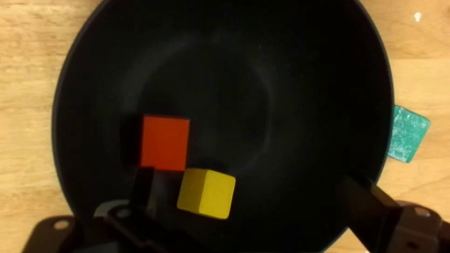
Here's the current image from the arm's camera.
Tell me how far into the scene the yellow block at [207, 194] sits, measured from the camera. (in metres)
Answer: I'd say 0.21 m.
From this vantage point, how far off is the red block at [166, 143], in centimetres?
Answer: 20 cm from the camera.
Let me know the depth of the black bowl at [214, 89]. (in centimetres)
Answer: Somewhere near 22 cm.
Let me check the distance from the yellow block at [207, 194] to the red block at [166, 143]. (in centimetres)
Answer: That's roughly 4 cm.
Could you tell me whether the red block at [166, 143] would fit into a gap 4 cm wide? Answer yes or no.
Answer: yes
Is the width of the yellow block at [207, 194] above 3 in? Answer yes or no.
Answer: no
